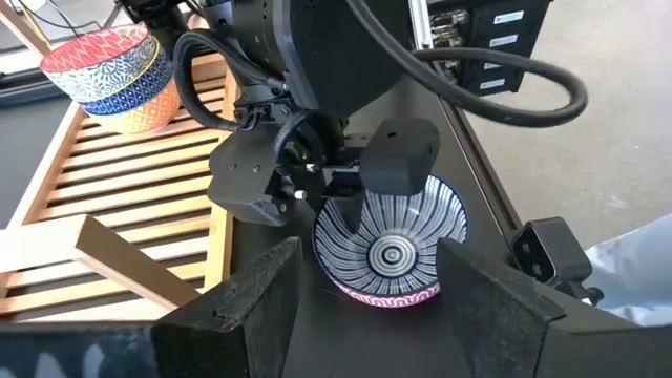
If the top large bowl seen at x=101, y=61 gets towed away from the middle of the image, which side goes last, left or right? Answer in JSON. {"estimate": "right"}
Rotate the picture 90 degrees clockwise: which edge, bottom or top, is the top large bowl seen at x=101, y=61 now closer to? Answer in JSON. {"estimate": "top"}
